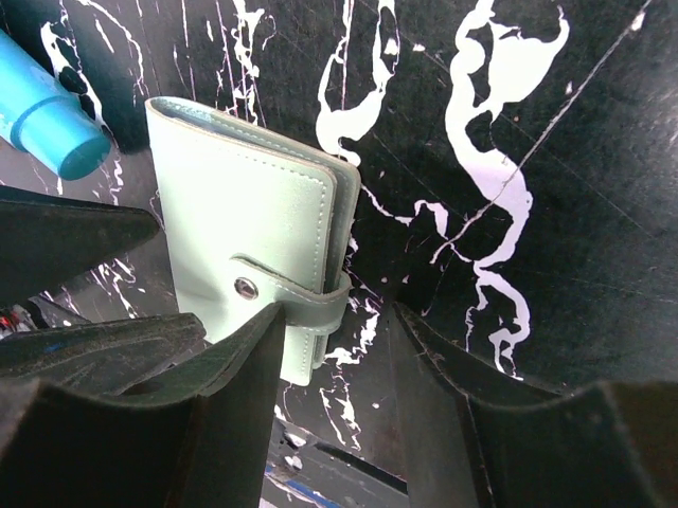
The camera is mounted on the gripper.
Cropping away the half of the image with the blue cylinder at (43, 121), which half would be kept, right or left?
right
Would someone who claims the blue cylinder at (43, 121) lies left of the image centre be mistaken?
no
